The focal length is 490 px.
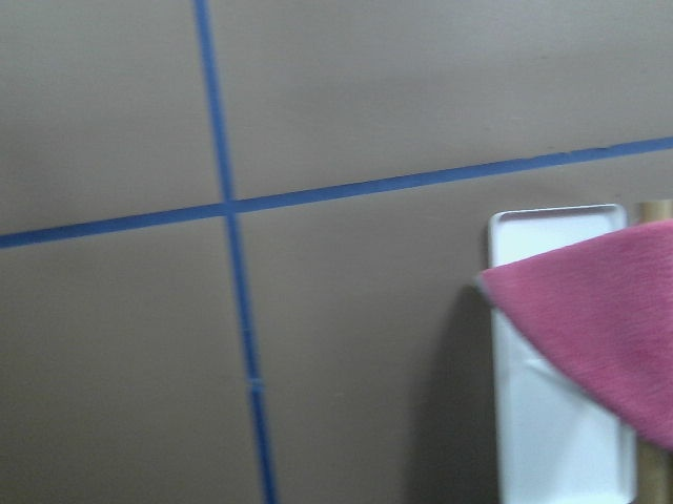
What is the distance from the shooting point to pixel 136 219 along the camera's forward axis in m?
0.359

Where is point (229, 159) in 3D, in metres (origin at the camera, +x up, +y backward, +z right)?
(0.072, -0.365, -0.080)

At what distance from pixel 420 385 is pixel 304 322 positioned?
0.103 metres

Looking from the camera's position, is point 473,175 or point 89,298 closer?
point 89,298

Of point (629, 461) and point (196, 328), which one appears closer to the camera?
point (196, 328)

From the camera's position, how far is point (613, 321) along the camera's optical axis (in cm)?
29.1

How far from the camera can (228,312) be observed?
36.6 centimetres

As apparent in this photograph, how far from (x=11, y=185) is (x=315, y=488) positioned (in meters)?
0.318

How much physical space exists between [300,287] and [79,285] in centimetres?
16.1

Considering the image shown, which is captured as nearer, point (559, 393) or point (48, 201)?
point (48, 201)

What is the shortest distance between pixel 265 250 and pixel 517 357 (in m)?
0.215

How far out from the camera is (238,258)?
367 mm

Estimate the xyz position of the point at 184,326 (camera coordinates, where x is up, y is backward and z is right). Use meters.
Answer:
(-0.053, -0.364, -0.113)

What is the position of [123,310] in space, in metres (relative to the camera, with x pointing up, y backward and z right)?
(-0.041, -0.359, -0.157)

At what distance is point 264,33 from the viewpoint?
14.39 inches

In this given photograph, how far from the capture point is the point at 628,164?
0.392 metres

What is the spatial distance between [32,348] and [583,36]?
48.3 centimetres

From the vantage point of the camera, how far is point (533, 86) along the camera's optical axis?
38.5cm

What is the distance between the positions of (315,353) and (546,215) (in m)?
0.211

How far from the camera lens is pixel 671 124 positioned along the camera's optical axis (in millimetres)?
395

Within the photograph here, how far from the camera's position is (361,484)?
1.239 ft
